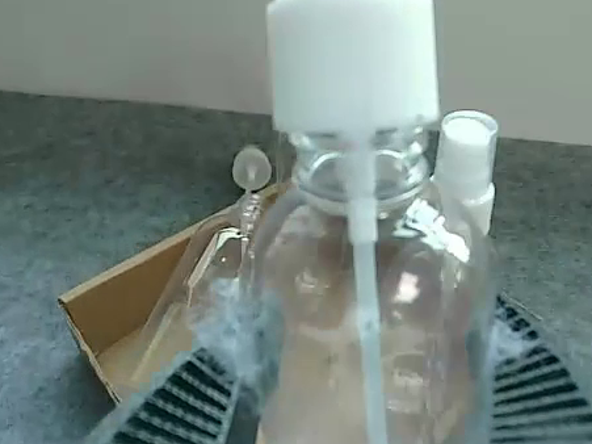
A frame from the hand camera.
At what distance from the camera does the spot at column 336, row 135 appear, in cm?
8.3
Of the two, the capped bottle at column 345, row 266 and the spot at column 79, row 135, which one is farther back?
spot at column 79, row 135
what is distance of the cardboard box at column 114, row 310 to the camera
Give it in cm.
28.2
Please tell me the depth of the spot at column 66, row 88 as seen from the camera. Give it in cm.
46.8
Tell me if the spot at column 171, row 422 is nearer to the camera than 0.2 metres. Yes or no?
yes
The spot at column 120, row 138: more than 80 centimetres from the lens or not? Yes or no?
no
